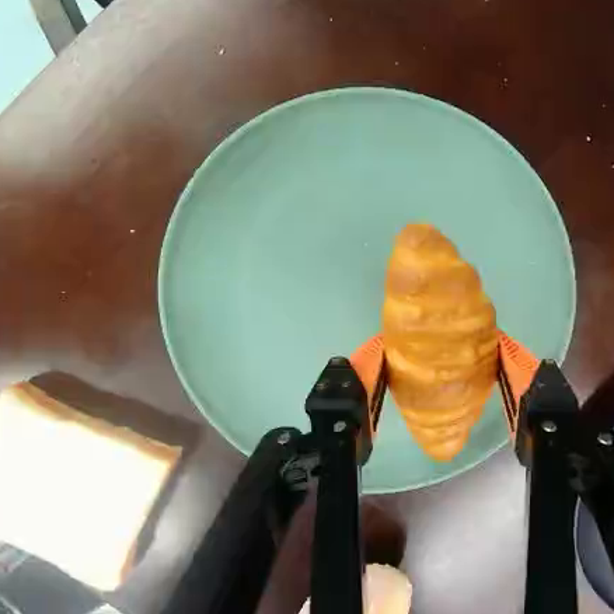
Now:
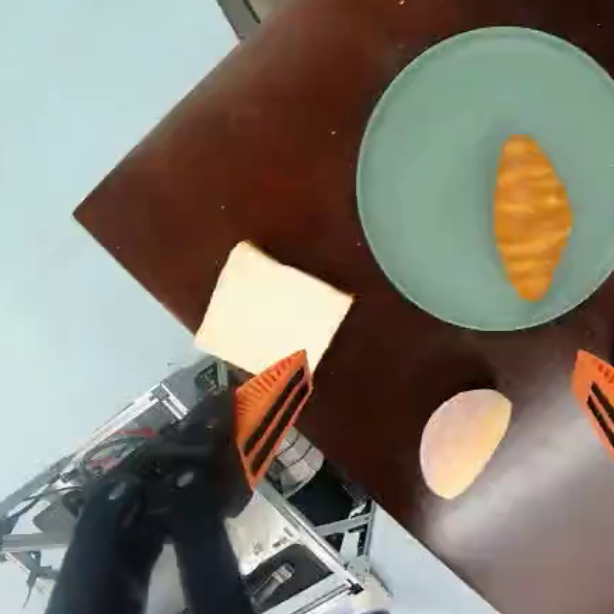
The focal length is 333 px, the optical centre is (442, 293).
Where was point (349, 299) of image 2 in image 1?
[165, 463]
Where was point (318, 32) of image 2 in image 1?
[105, 96]
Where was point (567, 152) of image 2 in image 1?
[468, 250]
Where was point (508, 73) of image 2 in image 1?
[376, 148]
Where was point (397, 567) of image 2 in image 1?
out of view
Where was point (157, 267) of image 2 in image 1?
out of view
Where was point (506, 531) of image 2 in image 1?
out of view
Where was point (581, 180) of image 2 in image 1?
[490, 286]
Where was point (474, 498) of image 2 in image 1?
out of view
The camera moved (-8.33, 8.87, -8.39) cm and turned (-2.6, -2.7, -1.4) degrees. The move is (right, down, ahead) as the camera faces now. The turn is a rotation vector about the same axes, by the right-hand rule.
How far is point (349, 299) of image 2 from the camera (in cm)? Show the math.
In image 1: (165, 463)
Lens distortion: small
With the camera's turn undone = (165, 463) rotated by (2.6, 2.7, 1.4) degrees = (192, 432)
Shift in x = 192 - 349 = -157 px
Pixels from centre = 192 - 442 = -250 px
Depth = (focal length × move right - pixels from centre × move ahead) / shift = (333 × (-8.33) - (-250) × (-8.39)) / (-157) = (-2773.89 - 2097.5) / (-157) = -4871.39 / (-157) = 31.0 cm
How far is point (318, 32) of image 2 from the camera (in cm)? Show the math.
In image 1: (105, 96)
Lens distortion: too large to triangulate
Depth by eye ≈ 27.7 cm
